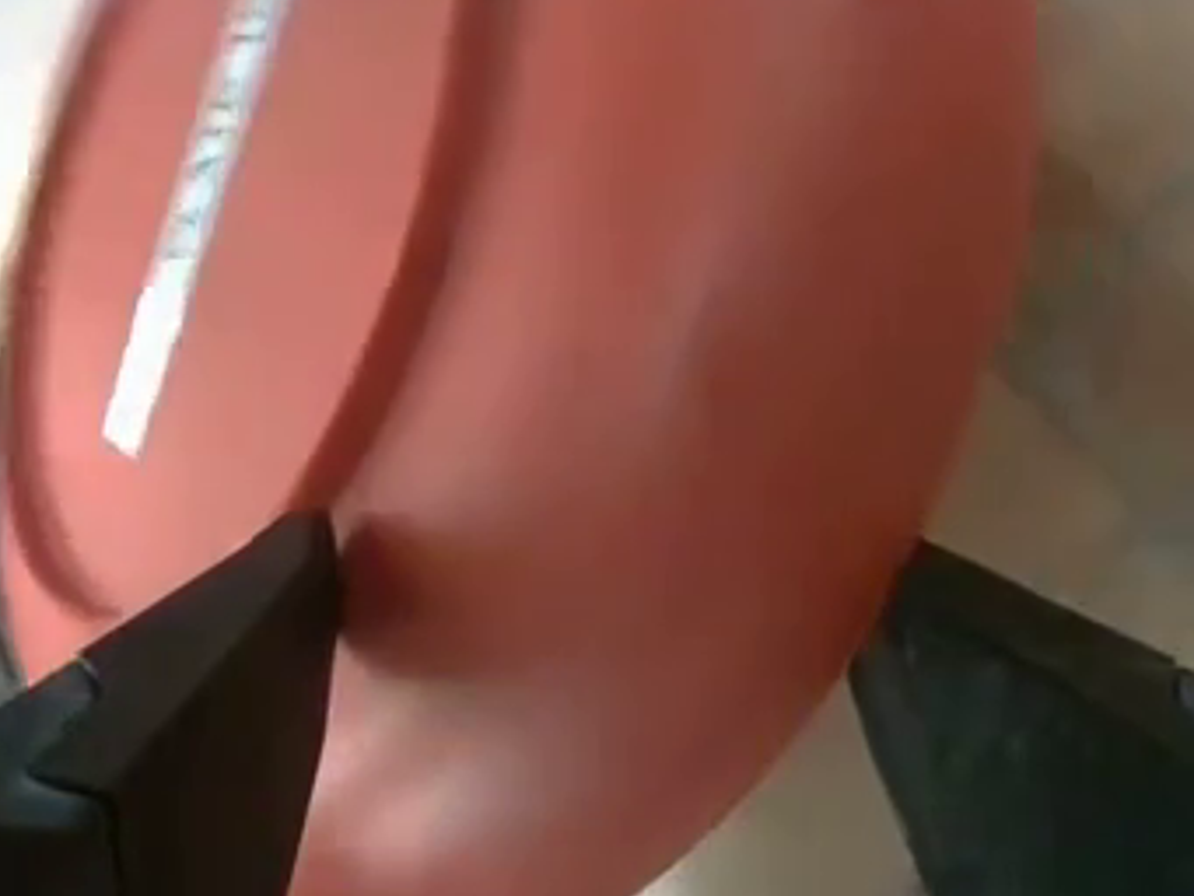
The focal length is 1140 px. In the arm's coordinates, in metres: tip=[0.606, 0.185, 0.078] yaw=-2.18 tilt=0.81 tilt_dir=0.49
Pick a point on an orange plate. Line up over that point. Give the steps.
Orange plate: pixel (547, 285)
Where the gripper would land: (590, 565)
Error right in the picture ≈ 0.005 m, ignoring height (the point only appears left of the landing spot because of the viewpoint)
Error up in the picture ≈ 0.026 m
Picture right, in the arm's axes = (cos(yaw), sin(yaw)) = (cos(-2.18), sin(-2.18)) = (-0.572, -0.820)
Picture up, in the arm's axes = (-sin(yaw), cos(yaw)) = (0.820, -0.572)
Move = error right · picture right + error up · picture up = 0.005 · (-0.572, -0.820) + 0.026 · (0.820, -0.572) = (0.018, -0.019) m
New position = tip + move = (0.606, 0.185) + (0.018, -0.019) = (0.624, 0.166) m
Length of the move = √(0.018² + (-0.019)²) = 0.026 m
Already lined up (within 0.02 m)? 0.026 ≥ 0.02, so no
